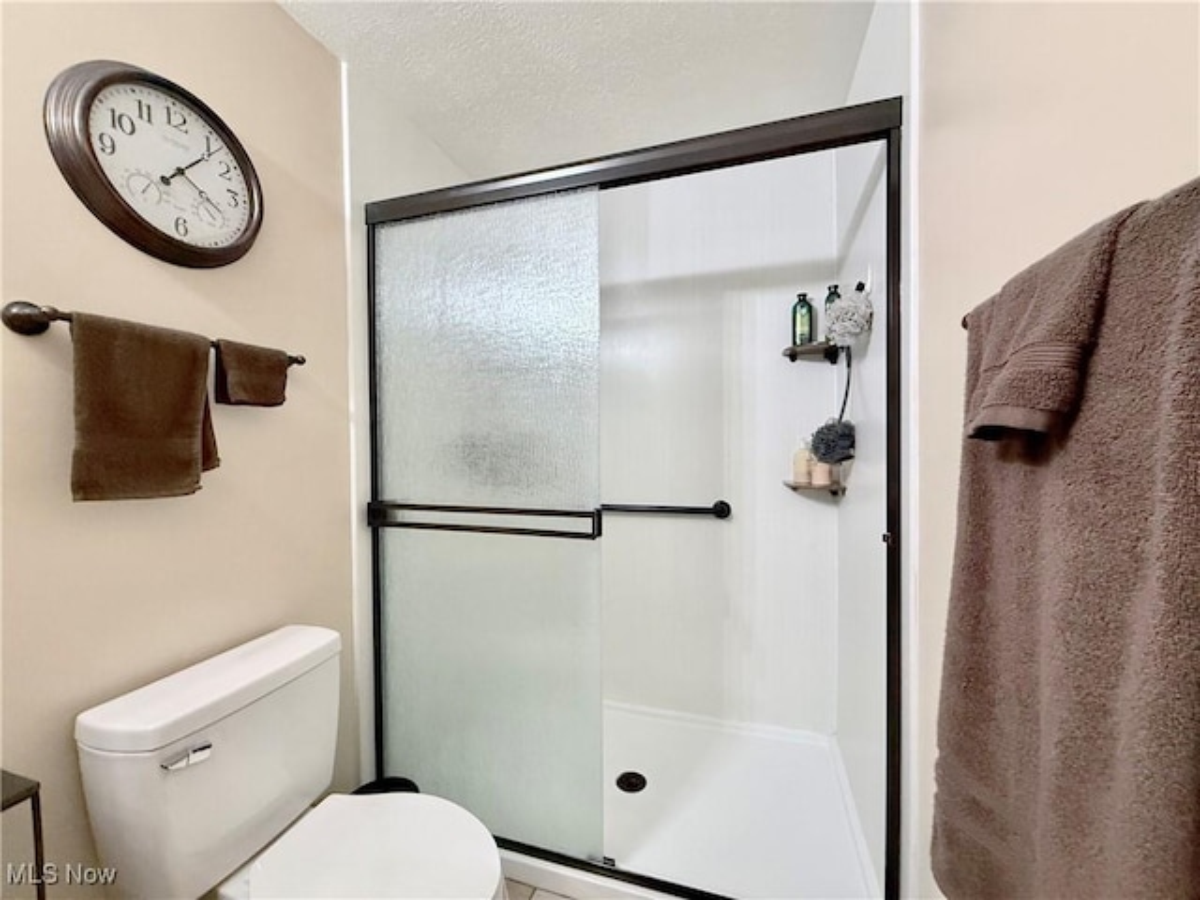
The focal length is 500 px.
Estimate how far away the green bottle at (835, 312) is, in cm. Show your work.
Opposite edges: (834, 284), (834, 340)
Physical size ≈ 19.8 cm
Apparent size = 340 − 284 = 56 px
Distance = focal length × physical size / apparent size = 500 × 19.8 / 56 = 176.8 cm
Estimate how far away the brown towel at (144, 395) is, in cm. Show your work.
Opposite edges: (141, 323), (141, 499)
Physical size ≈ 32.6 cm
Apparent size = 499 − 323 = 176 px
Distance = focal length × physical size / apparent size = 500 × 32.6 / 176 = 92.6 cm
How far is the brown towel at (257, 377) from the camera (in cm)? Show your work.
Opposite edges: (214, 364), (291, 364)
Physical size ≈ 17.5 cm
Apparent size = 291 − 214 = 77 px
Distance = focal length × physical size / apparent size = 500 × 17.5 / 77 = 113.6 cm
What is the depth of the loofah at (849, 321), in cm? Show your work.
Opposite edges: (851, 291), (850, 347)
Physical size ≈ 16.4 cm
Apparent size = √((851 − 850)² + (347 − 291)²) = 56 px
Distance = focal length × physical size / apparent size = 500 × 16.4 / 56 = 146.4 cm
